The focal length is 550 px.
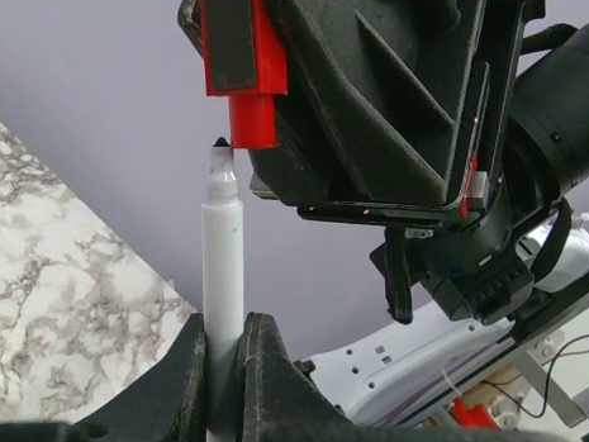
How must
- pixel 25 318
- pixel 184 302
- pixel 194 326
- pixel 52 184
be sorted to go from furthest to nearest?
pixel 184 302, pixel 52 184, pixel 25 318, pixel 194 326

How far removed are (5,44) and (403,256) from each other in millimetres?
635

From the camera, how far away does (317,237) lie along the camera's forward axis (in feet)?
2.465

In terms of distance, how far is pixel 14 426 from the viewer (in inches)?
1.26

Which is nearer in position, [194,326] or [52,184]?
[194,326]

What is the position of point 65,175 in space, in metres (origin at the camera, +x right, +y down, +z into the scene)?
(-0.310, -0.061, 0.726)

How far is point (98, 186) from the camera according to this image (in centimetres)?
73.1

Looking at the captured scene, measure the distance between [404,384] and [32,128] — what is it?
0.564m

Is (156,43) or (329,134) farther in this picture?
(156,43)

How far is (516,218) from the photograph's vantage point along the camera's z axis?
0.281 m

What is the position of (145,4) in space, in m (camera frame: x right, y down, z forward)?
(-0.181, -0.261, 0.668)

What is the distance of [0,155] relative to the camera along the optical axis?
61.0cm

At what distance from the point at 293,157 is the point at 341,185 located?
19mm

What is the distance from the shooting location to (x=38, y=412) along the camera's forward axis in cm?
40.4

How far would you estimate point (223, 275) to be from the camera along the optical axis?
11.7 cm

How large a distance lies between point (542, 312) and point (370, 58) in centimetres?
43.1

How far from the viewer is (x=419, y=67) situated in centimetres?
16.9

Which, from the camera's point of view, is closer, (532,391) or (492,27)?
(492,27)

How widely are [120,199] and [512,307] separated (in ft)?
1.843

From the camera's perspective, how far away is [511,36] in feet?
0.626

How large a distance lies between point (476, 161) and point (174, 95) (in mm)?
584

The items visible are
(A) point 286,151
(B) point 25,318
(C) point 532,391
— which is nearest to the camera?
(A) point 286,151

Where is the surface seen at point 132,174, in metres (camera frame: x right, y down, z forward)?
(-0.218, -0.062, 0.727)
